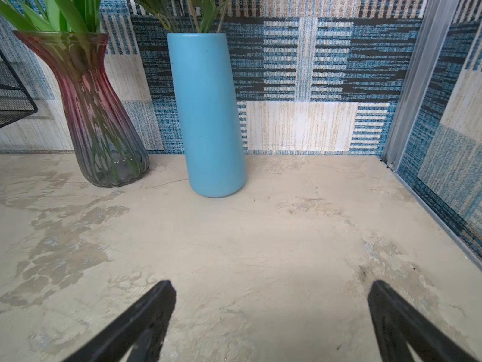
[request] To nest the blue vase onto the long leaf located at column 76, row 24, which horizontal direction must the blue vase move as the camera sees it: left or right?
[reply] left
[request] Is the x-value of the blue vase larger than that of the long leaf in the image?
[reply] yes
